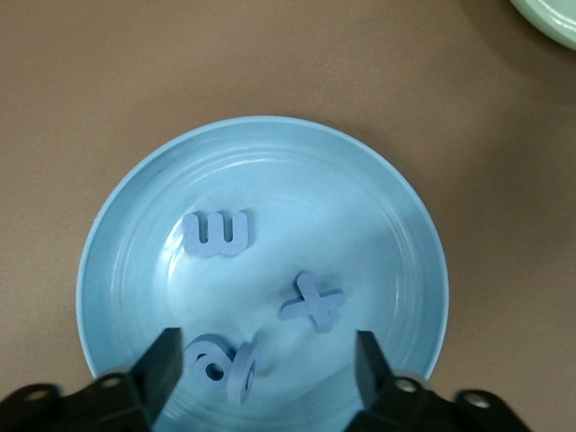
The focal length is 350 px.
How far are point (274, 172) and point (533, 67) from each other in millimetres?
169

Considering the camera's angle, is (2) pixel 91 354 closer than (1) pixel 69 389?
Yes

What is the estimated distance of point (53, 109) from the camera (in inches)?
7.74

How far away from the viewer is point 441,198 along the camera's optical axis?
0.693 feet

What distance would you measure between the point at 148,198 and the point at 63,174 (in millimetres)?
56

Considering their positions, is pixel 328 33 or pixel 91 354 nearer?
pixel 91 354

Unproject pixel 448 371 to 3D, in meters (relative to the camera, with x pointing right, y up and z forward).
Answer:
(0.100, -0.096, 0.220)

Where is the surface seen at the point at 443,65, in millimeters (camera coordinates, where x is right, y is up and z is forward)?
(91, 92, 206)

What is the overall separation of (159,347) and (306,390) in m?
0.113

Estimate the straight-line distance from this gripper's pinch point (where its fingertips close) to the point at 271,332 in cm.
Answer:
4.4

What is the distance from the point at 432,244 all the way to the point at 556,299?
0.105 metres

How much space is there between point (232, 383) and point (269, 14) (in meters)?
0.214

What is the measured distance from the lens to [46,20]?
193 mm

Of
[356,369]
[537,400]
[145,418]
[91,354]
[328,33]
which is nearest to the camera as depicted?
[145,418]

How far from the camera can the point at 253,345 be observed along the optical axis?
0.208 meters

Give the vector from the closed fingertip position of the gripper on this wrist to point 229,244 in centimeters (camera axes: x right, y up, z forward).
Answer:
(-2.4, 4.9, 3.0)

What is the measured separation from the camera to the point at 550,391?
22.5cm

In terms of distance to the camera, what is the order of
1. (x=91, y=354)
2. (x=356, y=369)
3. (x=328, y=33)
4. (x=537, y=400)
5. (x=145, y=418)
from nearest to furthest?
(x=145, y=418) → (x=356, y=369) → (x=91, y=354) → (x=328, y=33) → (x=537, y=400)

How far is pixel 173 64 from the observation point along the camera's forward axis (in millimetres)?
198

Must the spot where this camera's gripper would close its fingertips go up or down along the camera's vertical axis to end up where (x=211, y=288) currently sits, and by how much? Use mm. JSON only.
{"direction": "up", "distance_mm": 22}

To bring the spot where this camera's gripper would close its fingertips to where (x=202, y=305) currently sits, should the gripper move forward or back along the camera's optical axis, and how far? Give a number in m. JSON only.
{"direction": "forward", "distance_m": 0.040}

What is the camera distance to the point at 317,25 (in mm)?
200

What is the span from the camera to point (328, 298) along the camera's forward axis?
0.201 metres

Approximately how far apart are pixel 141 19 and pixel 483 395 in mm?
236

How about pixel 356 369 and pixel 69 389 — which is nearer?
pixel 356 369

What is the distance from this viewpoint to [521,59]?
0.682 feet

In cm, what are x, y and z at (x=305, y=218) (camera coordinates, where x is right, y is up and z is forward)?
(0.9, 0.1, 20.3)
